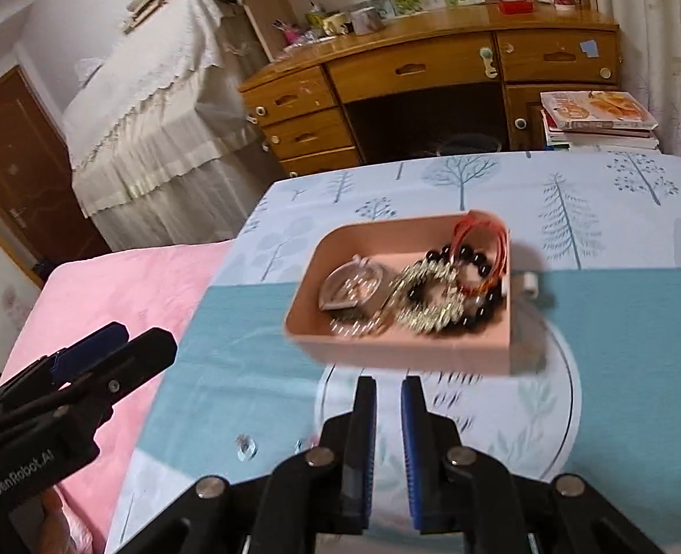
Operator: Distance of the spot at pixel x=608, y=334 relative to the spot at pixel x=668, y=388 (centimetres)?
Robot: 6.7
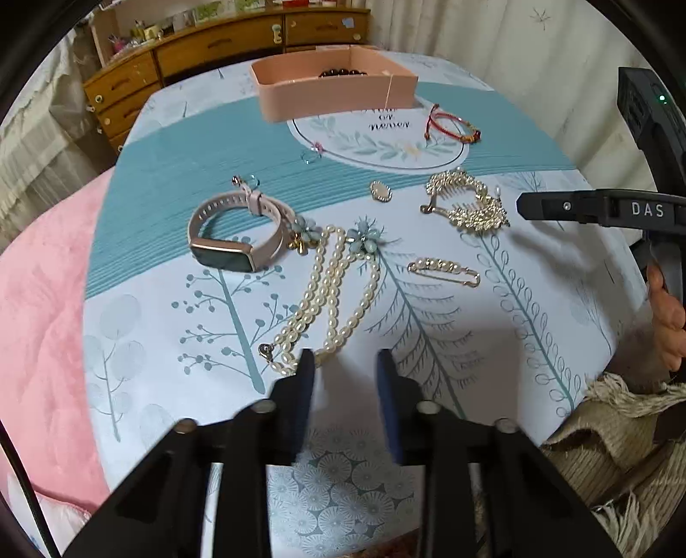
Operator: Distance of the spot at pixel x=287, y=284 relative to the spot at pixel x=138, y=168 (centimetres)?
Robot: 23.9
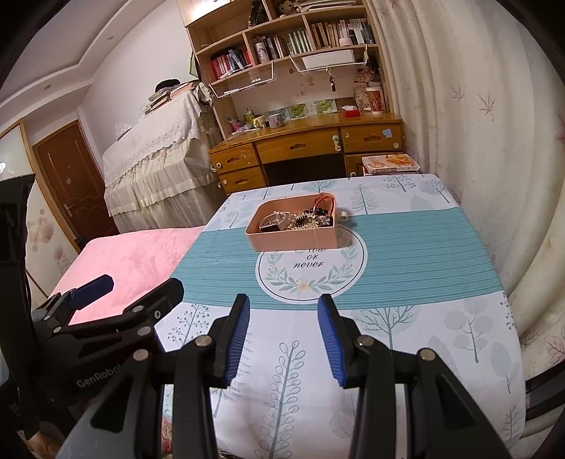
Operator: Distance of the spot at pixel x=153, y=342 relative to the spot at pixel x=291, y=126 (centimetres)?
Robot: 133.1
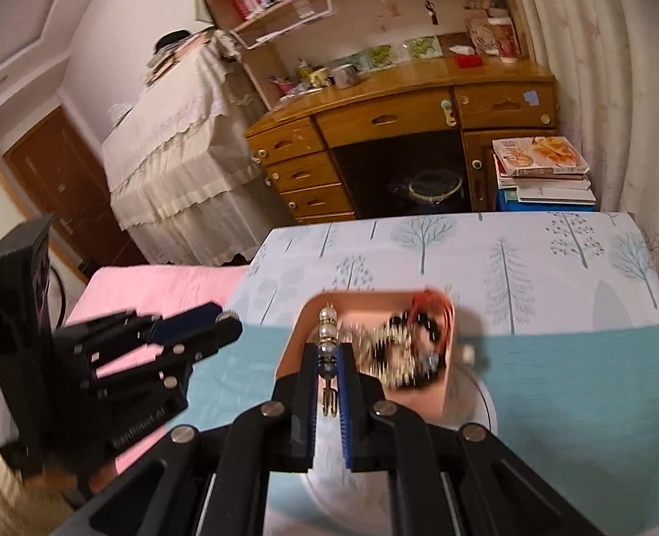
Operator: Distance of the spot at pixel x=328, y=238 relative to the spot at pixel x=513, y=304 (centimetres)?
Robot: 31.2
